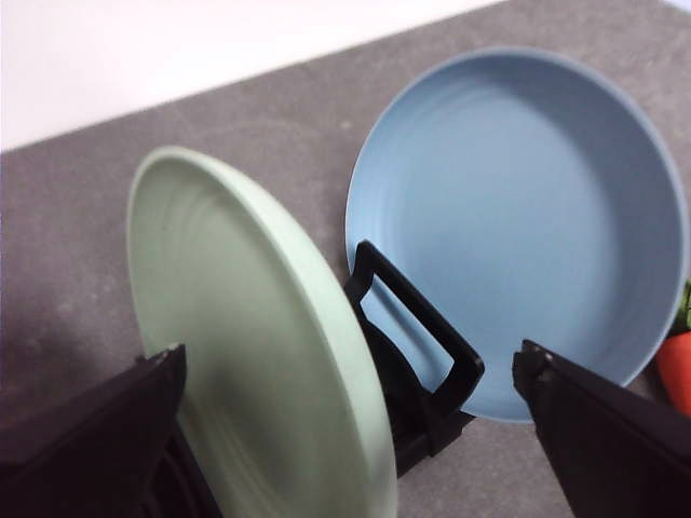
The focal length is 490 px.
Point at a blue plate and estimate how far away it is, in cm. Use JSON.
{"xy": [516, 186], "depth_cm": 27.8}
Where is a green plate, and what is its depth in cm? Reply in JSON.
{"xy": [284, 421], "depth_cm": 19.9}
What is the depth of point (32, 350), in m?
0.337
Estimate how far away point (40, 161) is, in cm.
46.4
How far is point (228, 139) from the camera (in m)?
0.510
